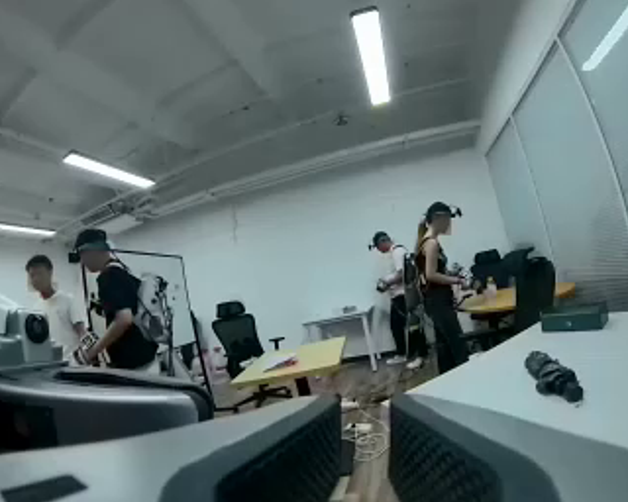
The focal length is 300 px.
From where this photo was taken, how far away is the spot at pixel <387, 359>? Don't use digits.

three hundred forty-eight centimetres

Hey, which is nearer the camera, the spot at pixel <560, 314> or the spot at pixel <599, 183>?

the spot at pixel <560, 314>

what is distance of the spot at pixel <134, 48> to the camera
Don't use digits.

two hundred forty-six centimetres

